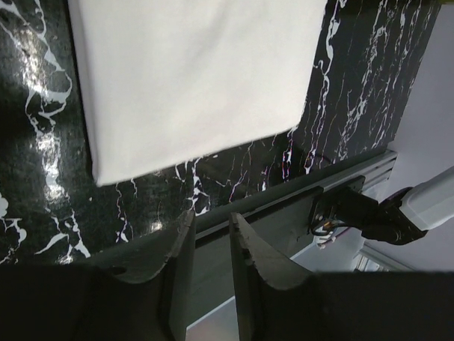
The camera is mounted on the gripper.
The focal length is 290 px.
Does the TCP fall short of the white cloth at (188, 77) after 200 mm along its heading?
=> no
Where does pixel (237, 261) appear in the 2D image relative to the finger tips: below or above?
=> below
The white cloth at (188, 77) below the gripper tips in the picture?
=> no
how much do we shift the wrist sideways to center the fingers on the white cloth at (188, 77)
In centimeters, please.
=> left 2.0 cm
